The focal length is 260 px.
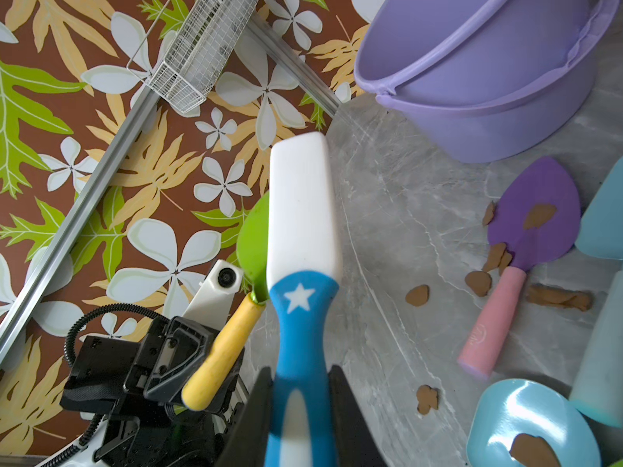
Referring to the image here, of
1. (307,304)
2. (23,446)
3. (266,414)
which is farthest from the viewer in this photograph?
(23,446)

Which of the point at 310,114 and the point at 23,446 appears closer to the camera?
the point at 23,446

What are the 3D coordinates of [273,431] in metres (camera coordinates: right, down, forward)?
(-0.011, 0.052, 0.073)

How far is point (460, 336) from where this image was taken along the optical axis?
0.28m

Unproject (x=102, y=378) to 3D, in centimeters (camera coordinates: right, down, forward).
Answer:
(-21.8, 14.0, 26.0)

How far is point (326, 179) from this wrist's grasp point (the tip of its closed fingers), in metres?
0.09

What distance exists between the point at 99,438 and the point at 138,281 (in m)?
0.34

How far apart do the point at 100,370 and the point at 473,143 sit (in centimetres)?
47.1

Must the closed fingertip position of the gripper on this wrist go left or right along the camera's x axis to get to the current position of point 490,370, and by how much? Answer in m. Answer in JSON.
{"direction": "right", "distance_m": 0.156}

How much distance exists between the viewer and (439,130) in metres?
0.31

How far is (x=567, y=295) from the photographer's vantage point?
0.761 ft

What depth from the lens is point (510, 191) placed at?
299mm

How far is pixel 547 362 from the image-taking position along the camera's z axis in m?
0.23

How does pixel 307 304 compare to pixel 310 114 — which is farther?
pixel 310 114

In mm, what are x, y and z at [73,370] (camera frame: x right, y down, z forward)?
(-240, 129, 250)

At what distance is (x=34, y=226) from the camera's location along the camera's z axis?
0.47 metres

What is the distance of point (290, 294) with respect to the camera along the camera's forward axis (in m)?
0.10

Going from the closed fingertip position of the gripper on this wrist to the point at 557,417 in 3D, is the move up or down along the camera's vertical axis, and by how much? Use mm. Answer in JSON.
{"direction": "down", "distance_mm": 76}

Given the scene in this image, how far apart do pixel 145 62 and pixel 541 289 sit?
742 mm

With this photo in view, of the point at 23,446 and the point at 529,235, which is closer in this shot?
the point at 529,235

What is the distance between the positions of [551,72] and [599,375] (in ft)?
0.73

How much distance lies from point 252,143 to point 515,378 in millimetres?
660

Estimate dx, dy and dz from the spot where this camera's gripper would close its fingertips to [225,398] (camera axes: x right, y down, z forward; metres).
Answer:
(-0.079, 0.099, 0.156)

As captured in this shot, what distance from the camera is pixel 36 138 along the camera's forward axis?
1.502 ft

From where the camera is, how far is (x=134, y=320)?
57.9 cm

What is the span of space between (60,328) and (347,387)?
68.1 cm

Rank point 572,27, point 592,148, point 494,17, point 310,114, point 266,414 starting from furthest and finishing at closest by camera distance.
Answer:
1. point 310,114
2. point 592,148
3. point 572,27
4. point 494,17
5. point 266,414
